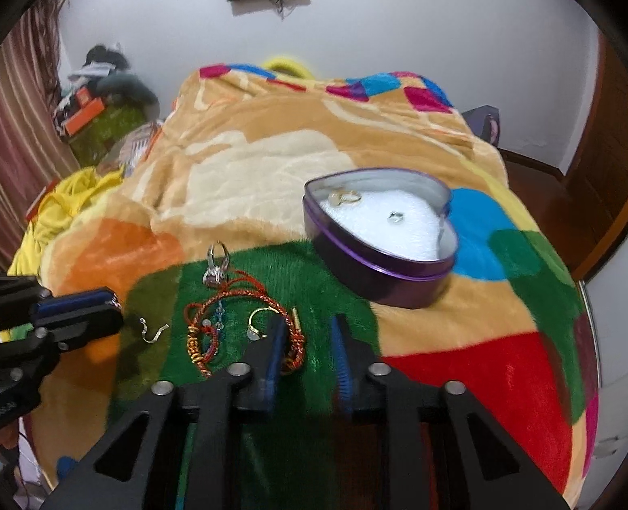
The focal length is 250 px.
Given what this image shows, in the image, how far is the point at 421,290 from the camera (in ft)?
0.38

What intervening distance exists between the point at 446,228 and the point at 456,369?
0.08 m

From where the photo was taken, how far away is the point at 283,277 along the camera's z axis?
5.89 inches

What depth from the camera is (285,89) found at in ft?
1.63

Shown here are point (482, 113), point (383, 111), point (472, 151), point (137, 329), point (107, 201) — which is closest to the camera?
point (137, 329)

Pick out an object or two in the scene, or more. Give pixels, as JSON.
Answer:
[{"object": "gold ring", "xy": [258, 324]}, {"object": "red braided bracelet", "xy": [247, 300]}]

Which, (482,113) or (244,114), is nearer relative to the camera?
(244,114)

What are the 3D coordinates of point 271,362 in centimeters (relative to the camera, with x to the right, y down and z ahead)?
(-1.5, 3.8, 8.1)

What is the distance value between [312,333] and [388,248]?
6.2cm

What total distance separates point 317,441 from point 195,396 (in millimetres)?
59

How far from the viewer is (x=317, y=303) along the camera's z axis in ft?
0.45

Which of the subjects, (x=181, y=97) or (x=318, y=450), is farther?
(x=181, y=97)

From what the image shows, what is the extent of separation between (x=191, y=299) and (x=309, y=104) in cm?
28.9

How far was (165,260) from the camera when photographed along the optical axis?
0.17 meters

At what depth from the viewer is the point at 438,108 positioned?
484mm

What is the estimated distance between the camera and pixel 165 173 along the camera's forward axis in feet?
0.81

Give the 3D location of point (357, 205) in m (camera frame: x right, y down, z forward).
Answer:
(0.029, -0.034, 0.164)

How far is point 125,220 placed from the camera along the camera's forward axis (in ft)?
0.57
